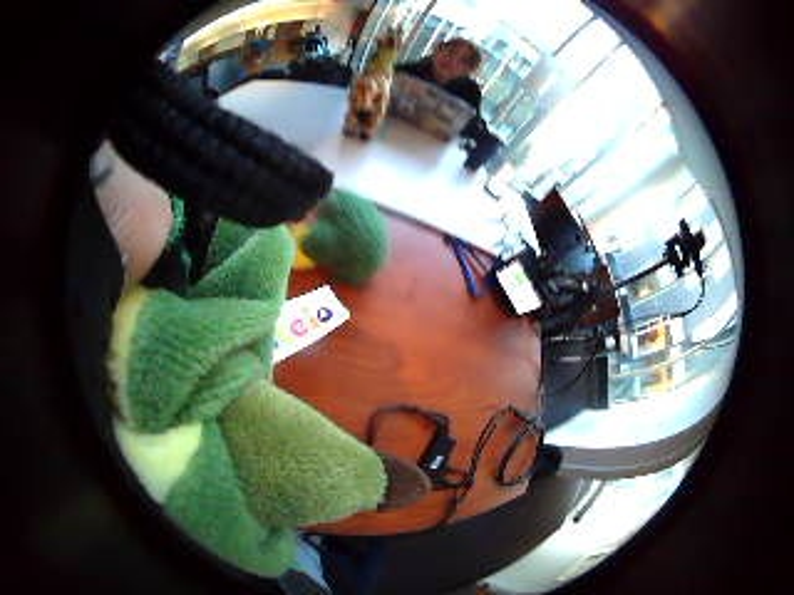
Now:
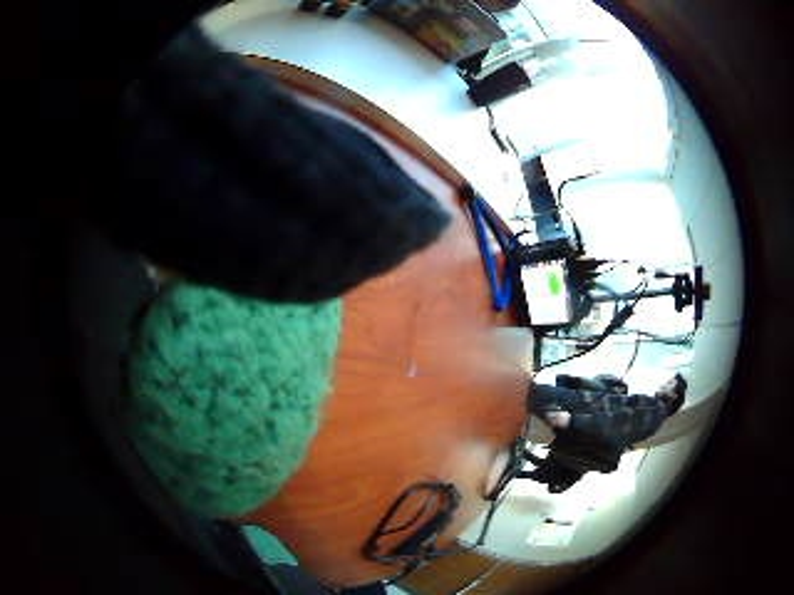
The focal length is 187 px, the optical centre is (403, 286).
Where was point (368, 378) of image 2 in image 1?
[397, 300]
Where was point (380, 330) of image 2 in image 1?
[403, 285]
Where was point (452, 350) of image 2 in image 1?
[440, 305]
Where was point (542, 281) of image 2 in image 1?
[511, 277]
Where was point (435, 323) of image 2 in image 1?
[429, 290]
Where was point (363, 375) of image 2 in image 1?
[395, 298]
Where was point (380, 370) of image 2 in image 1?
[402, 299]
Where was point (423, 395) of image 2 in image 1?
[421, 318]
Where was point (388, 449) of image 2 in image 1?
[402, 337]
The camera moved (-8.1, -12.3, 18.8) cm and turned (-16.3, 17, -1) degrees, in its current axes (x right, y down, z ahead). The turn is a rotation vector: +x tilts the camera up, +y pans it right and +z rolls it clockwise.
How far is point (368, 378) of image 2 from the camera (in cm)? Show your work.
In image 1: (397, 300)
Lens distortion: small
Without the rotation = (397, 300) rotated by (16.3, -17, 1) degrees = (338, 244)
Parallax in y = 244 − 378 = -134 px
Pixels from centre = 244 − 286 = -42 px
Depth = (focal length × move down − pixels from centre × move ahead) / parallax = (187 × (-12.3) − (-42) × 18.8) / (-134) = (-2300.1 − (-789.6)) / (-134) = -1510.5 / (-134) = 11.3 cm
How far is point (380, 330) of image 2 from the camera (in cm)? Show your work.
In image 1: (403, 285)
Lens distortion: small
Without the rotation = (403, 285) rotated by (16.3, -17, 1) degrees = (345, 228)
Parallax in y = 228 − 330 = -102 px
Pixels from centre = 228 − 286 = -58 px
Depth = (focal length × move down − pixels from centre × move ahead) / parallax = (187 × (-12.3) − (-58) × 18.8) / (-102) = (-2300.1 − (-1090.4)) / (-102) = -1209.7 / (-102) = 11.9 cm
